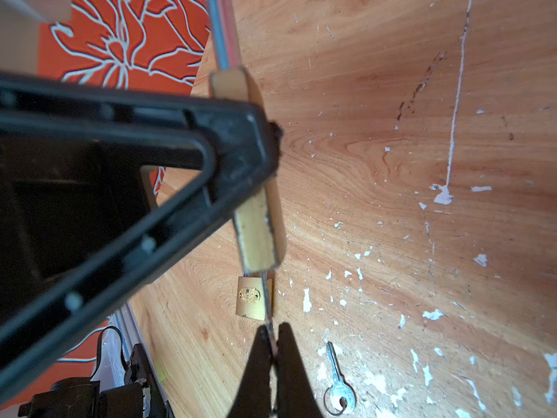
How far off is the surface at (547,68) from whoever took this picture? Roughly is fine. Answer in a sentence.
I'd say 15 cm.
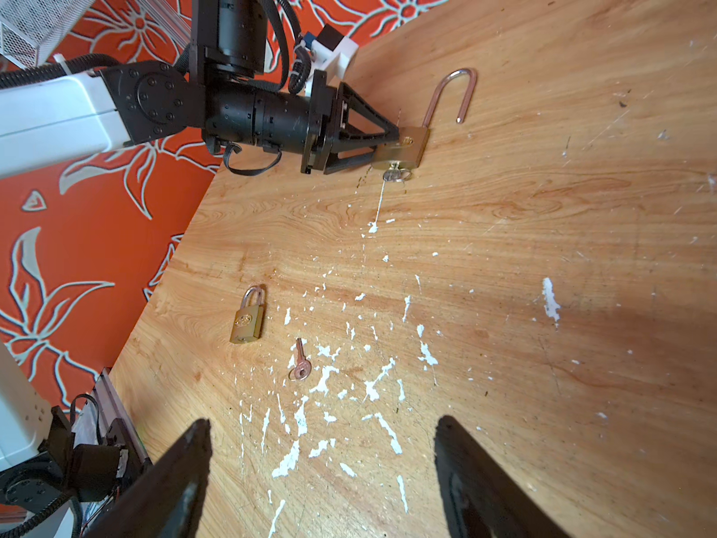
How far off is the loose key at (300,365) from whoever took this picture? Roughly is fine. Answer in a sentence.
I'd say 31 cm.
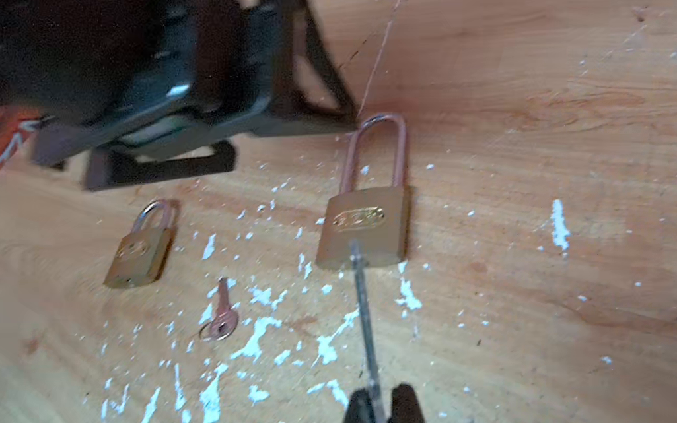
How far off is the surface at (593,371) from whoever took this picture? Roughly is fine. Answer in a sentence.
I'd say 19 cm.
